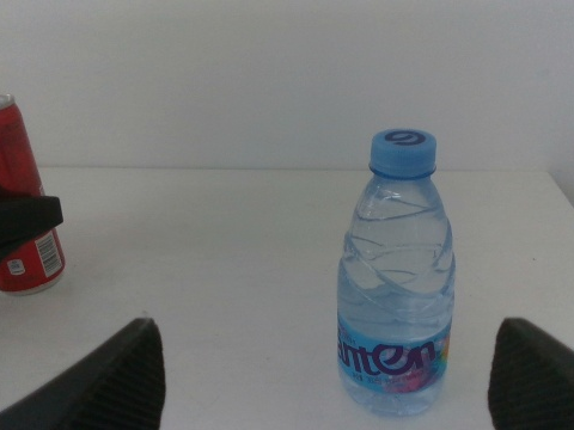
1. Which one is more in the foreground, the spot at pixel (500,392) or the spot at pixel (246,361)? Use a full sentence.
In the comparison between the spot at pixel (500,392) and the spot at pixel (246,361), the closer to the camera is the spot at pixel (500,392).
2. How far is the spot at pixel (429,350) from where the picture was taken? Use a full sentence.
The camera is separated from the spot at pixel (429,350) by 282 millimeters.
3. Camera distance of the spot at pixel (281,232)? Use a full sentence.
Measured from the camera, the spot at pixel (281,232) is 509 millimeters away.
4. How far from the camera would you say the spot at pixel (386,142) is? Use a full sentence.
The spot at pixel (386,142) is at a depth of 252 millimeters.
